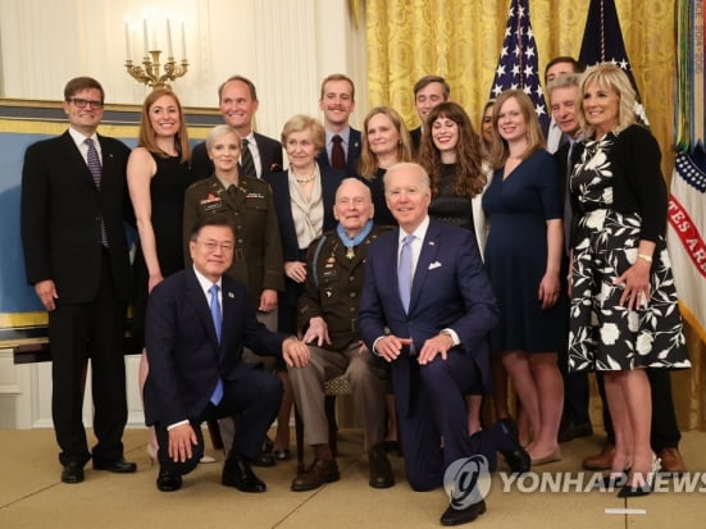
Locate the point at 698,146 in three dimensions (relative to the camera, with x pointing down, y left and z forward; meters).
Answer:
(-0.58, -1.71, 4.94)

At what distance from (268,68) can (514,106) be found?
2028 millimetres

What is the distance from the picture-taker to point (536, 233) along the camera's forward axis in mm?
4253

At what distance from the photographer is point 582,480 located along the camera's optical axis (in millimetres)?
3879

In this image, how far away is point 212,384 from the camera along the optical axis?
3.98 metres

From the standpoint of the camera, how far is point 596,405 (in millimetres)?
5485

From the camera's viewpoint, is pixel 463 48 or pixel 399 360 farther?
pixel 463 48

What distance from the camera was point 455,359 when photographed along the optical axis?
3.71 m

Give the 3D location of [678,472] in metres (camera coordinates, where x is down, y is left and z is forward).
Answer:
(0.81, -1.27, 3.89)

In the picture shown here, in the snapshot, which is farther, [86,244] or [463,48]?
[463,48]

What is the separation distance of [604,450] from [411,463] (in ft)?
3.36

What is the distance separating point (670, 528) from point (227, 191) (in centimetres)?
230

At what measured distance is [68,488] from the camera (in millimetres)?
4159

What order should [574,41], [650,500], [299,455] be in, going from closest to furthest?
[650,500] → [299,455] → [574,41]

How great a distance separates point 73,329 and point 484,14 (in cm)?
287

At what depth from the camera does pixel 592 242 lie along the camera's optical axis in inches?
147

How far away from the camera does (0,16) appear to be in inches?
238

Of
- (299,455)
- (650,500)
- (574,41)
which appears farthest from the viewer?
(574,41)

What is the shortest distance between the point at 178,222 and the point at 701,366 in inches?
114

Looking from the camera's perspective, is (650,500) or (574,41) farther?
(574,41)

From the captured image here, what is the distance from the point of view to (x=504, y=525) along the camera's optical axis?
3.29m

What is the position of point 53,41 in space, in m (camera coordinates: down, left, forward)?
(-1.35, 1.82, 6.00)

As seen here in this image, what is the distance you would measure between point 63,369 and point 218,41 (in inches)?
97.2
